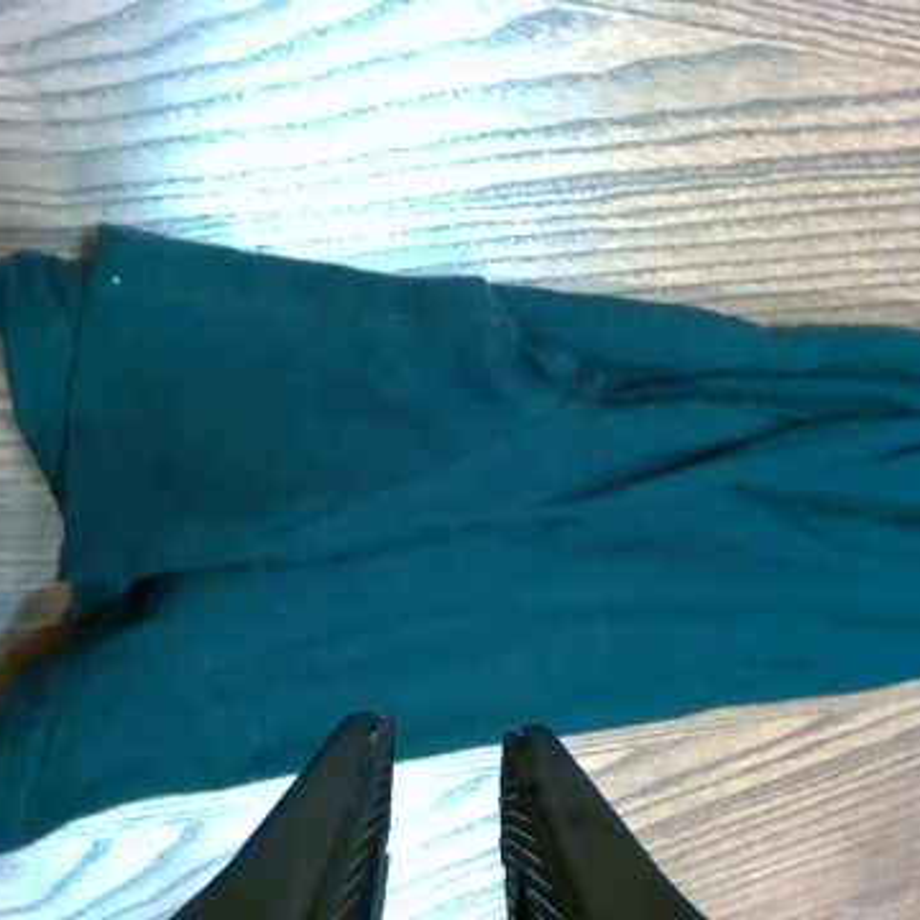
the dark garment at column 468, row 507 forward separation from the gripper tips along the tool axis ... 179 millimetres.
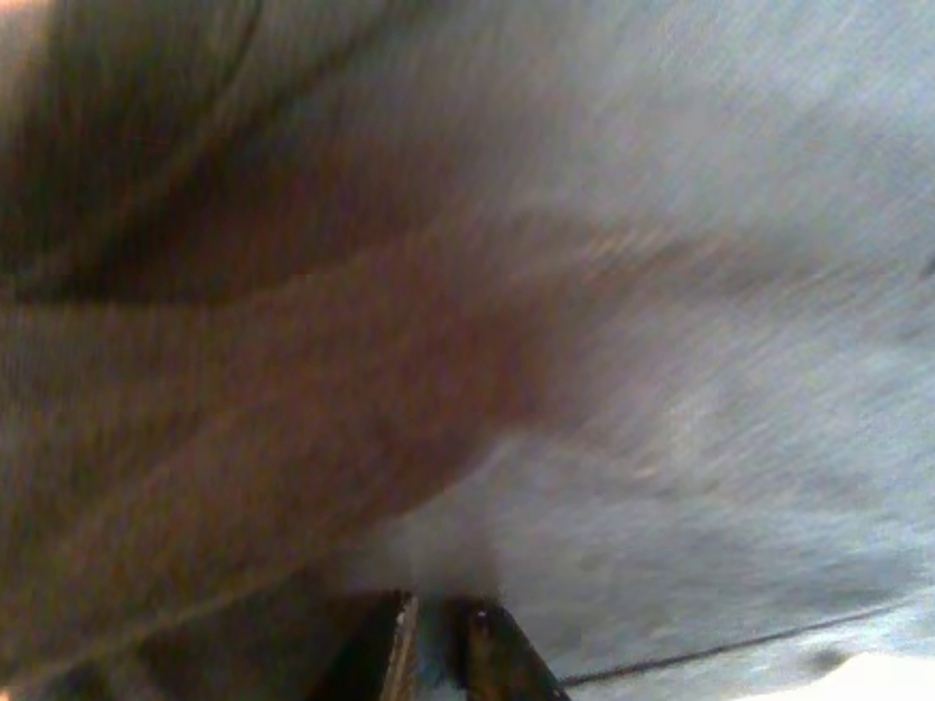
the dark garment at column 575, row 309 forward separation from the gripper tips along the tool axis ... 11 millimetres.
